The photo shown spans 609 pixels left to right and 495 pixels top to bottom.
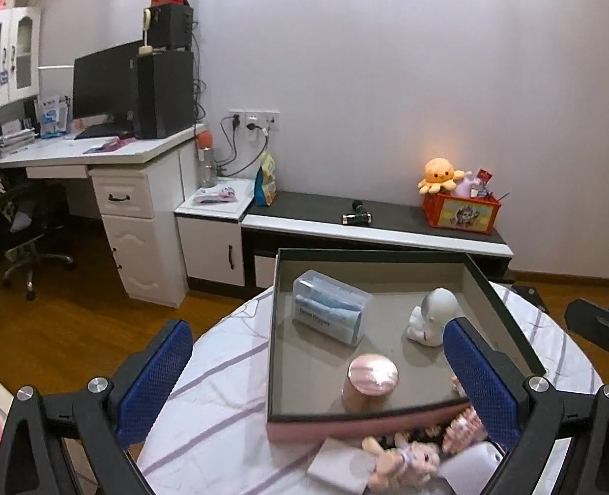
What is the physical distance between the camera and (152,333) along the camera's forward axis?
3.818 ft

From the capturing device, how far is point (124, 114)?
4.034 ft

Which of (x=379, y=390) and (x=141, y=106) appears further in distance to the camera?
(x=141, y=106)

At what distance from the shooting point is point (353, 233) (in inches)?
45.54

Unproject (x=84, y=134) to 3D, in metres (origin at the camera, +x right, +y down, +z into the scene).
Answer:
(-1.188, -0.582, 1.222)

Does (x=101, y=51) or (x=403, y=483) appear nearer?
(x=403, y=483)

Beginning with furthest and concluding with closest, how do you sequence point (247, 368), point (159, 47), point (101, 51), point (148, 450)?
point (101, 51), point (159, 47), point (247, 368), point (148, 450)

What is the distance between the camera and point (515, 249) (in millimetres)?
1466

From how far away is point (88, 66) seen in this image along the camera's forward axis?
106.1 cm

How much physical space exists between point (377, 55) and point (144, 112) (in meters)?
1.01

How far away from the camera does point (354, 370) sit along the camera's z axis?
0.807ft

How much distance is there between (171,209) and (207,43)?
2.627ft

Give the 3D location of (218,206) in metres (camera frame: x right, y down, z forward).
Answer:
(-0.357, -0.169, 1.220)

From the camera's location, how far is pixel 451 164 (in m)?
1.29

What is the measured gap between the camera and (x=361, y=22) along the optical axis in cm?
102.1

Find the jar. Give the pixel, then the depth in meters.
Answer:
(372, 381), 0.236 meters

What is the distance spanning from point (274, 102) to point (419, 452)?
1374 mm

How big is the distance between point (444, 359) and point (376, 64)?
123.5cm
